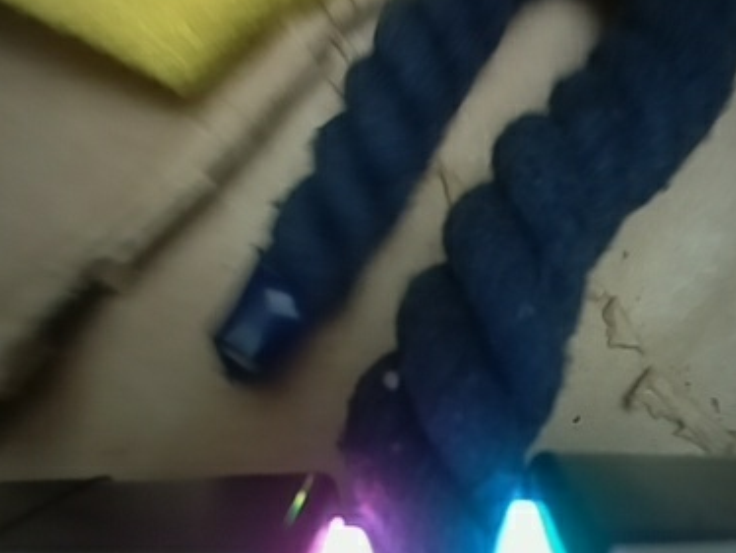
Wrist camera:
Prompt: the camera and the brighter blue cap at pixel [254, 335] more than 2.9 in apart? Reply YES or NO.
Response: YES.

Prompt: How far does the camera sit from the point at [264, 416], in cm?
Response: Roughly 10.2 cm.

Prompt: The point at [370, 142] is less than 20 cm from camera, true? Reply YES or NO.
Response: YES.

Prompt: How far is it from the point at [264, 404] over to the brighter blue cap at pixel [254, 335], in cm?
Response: Roughly 1.4 cm.

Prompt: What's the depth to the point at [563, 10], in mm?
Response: Roughly 102 mm.

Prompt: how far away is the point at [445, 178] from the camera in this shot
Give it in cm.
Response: Roughly 10.3 cm.

